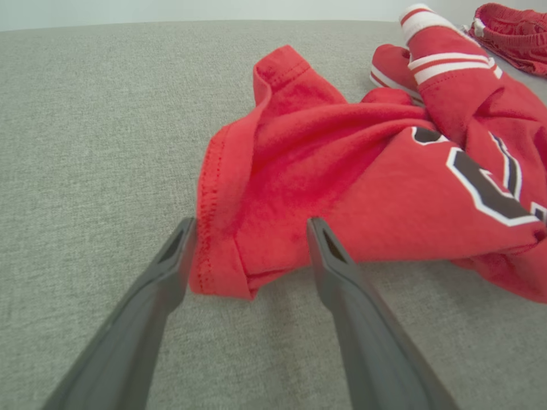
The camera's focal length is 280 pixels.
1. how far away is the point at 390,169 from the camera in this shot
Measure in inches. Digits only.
5.1
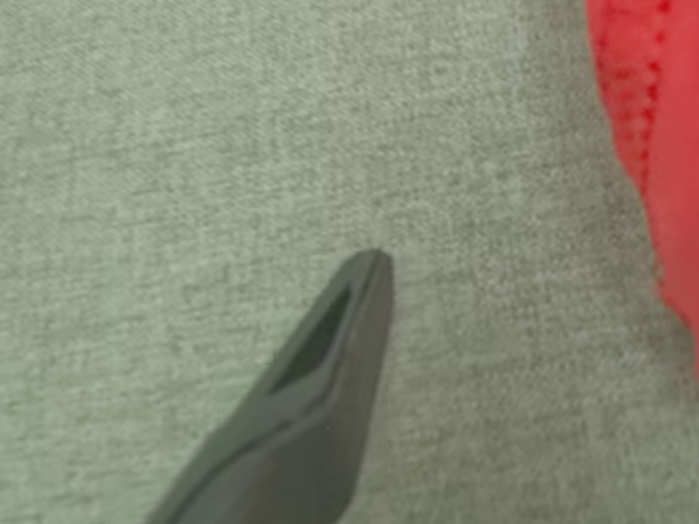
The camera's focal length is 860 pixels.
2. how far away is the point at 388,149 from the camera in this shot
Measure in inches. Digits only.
4.8
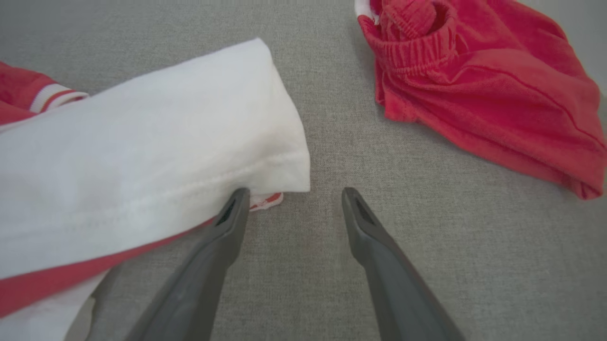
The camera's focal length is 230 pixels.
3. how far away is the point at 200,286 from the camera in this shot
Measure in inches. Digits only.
2.6
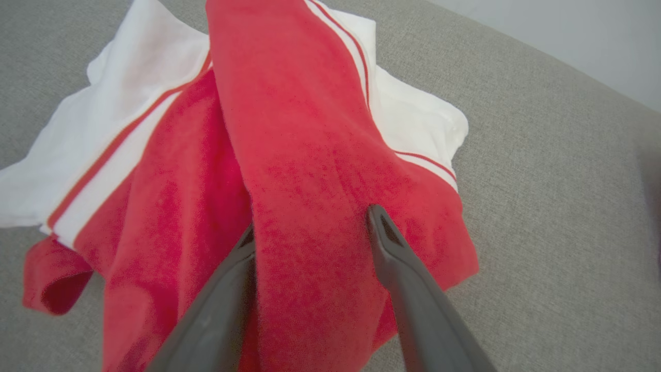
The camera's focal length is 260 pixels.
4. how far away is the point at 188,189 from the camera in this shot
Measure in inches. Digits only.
3.6
